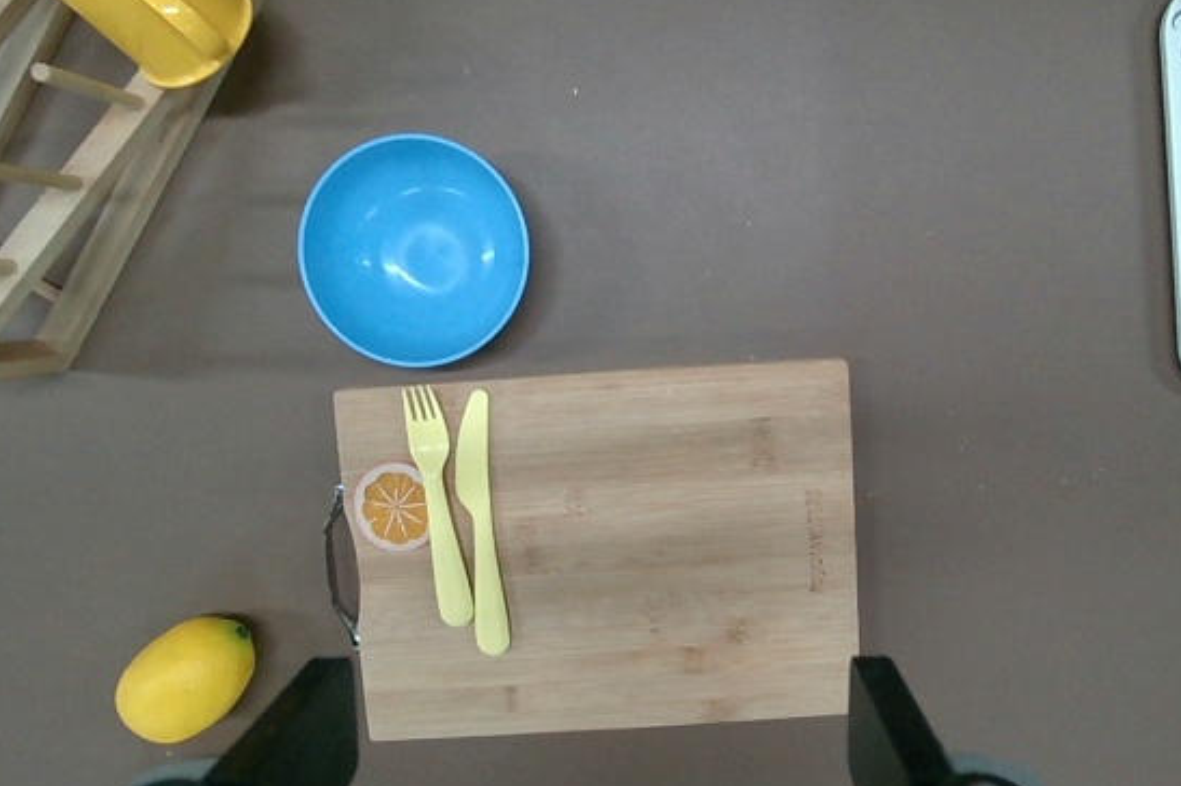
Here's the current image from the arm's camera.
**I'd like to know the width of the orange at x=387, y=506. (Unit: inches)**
approx. 1.8 inches

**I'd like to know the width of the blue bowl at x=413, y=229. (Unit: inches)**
approx. 5.2 inches

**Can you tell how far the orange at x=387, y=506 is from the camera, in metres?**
approx. 0.537 metres

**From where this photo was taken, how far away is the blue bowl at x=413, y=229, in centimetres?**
approx. 52.2 centimetres

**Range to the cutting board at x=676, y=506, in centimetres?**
approx. 54.0 centimetres

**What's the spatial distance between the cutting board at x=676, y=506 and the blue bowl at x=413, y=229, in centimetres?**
approx. 24.1 centimetres

